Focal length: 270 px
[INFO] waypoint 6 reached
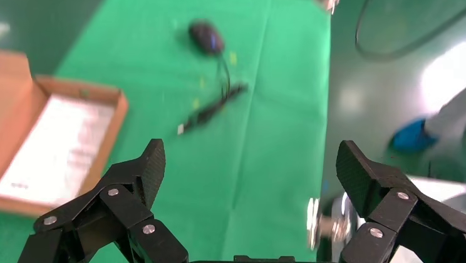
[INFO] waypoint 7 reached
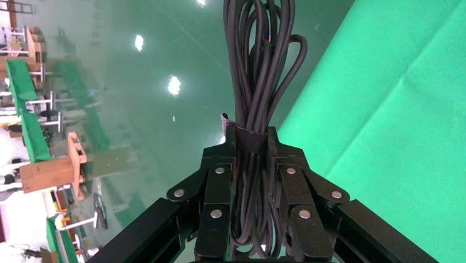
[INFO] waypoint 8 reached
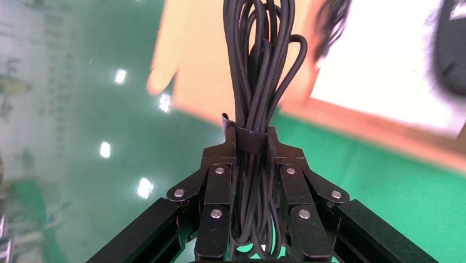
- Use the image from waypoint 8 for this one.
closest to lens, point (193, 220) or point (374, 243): point (374, 243)
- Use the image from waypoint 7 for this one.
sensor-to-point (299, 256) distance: 0.082m
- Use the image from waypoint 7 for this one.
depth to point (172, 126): 0.799m
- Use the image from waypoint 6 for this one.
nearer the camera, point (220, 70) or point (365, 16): point (220, 70)
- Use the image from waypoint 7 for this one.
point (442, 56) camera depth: 0.316m
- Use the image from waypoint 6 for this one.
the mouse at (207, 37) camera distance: 0.575m
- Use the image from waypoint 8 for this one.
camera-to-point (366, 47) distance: 0.279m
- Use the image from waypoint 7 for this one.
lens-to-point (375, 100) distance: 0.378m
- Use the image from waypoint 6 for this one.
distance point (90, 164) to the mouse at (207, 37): 0.336m
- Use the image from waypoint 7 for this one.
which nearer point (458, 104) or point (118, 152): point (458, 104)
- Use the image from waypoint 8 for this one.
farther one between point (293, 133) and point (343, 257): point (293, 133)
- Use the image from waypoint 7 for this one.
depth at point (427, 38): 0.323m
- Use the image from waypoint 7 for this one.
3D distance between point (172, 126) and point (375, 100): 0.566m
